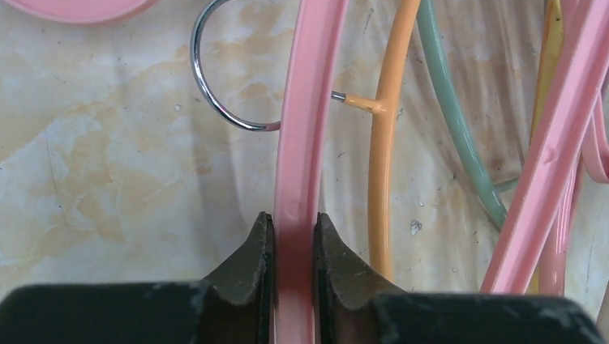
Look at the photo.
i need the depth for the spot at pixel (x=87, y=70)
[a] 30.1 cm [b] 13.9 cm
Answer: [b] 13.9 cm
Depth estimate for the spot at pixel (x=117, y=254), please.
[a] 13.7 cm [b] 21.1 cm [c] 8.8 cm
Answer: [a] 13.7 cm
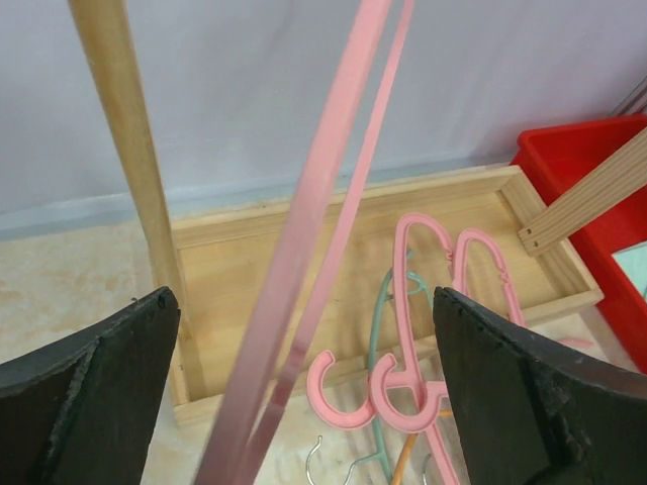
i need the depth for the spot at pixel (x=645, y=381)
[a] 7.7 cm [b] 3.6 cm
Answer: [a] 7.7 cm
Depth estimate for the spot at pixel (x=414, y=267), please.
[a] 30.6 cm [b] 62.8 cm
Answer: [b] 62.8 cm
